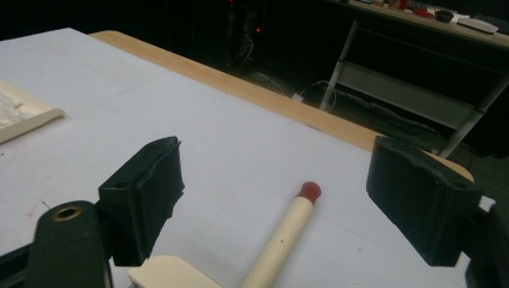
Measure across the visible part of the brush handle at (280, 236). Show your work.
Actual size ~ 1.9 cm
Opposite edges: (274, 232), (293, 244)
Apparent size = sqrt((293 - 274)**2 + (244 - 232)**2) = 22 px
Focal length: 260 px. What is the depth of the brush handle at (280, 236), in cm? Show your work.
Depth = focal length * actual size / apparent size = 260 * 1.9 / 22 = 22.5 cm
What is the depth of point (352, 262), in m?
0.240
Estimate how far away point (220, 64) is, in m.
1.669
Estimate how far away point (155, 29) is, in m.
1.380
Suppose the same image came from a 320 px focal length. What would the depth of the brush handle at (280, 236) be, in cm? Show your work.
Depth = focal length * actual size / apparent size = 320 * 1.9 / 22 = 27.6 cm
